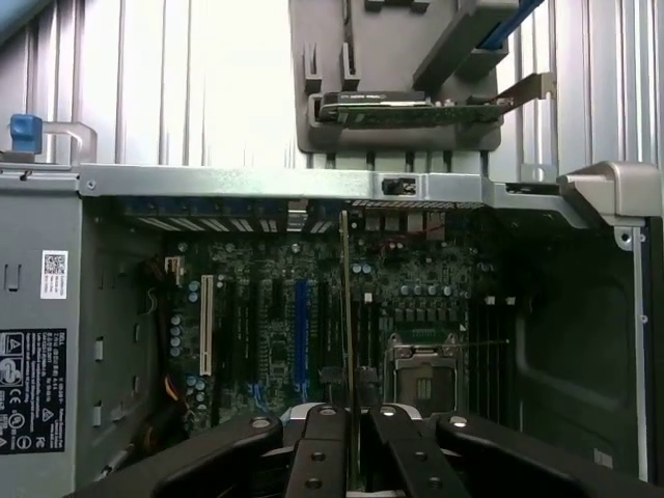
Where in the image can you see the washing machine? I can't answer that: there isn't a washing machine in the photo.
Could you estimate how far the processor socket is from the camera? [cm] 38.1 centimeters.
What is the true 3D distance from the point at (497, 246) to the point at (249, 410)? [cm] 28.1 centimeters.
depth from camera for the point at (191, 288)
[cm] 35.7 centimeters.
